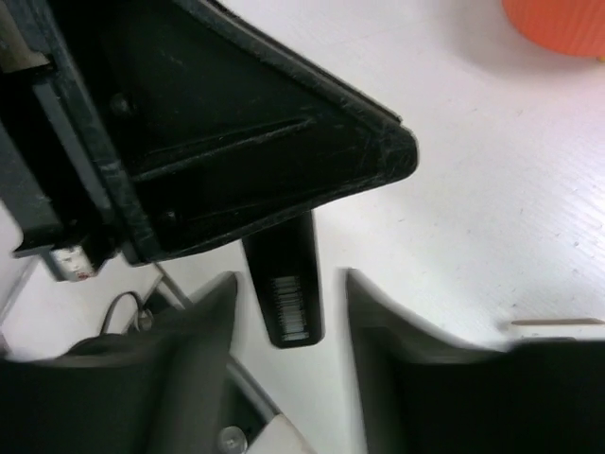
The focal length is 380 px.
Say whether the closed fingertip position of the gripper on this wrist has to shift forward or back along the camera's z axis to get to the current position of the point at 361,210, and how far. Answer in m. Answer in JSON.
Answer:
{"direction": "forward", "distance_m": 0.195}

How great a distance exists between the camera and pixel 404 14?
346 mm

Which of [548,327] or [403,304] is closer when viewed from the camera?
[548,327]

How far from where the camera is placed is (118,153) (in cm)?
8.5

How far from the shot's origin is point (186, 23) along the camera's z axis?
0.279ft

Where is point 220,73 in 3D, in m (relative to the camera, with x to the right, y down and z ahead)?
(-0.020, -0.038, 0.091)

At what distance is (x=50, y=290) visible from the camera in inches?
20.27

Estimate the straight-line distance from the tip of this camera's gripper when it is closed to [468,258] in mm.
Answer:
207

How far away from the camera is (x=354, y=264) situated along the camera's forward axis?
34.2 cm

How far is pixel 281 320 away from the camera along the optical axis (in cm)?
14.6

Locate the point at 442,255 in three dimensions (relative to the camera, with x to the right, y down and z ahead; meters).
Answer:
(0.116, 0.022, 0.311)

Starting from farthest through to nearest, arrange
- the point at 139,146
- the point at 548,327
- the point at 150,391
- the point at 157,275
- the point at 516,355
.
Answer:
the point at 157,275
the point at 548,327
the point at 139,146
the point at 150,391
the point at 516,355

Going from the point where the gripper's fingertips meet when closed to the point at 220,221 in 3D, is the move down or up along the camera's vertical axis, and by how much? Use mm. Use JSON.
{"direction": "up", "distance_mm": 21}

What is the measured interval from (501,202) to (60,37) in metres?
0.30

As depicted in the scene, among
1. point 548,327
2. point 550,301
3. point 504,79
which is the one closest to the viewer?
point 548,327

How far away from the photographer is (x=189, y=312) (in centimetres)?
10.0

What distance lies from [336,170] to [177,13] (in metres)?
0.06

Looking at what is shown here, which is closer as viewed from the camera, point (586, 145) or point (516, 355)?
point (516, 355)

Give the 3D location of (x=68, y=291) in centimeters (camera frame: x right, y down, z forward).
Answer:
(-31.8, 8.4, 49.9)

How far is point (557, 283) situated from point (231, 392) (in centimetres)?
30.8

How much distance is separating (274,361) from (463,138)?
0.878ft

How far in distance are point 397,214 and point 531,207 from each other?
104 mm

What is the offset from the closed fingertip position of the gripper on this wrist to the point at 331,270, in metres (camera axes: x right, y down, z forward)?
(0.031, 0.019, 0.201)

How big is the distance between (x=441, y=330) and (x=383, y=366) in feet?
0.83

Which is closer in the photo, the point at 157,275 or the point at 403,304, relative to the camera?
the point at 403,304

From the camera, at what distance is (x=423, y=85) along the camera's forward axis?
332 mm

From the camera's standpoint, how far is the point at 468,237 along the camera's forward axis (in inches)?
11.96
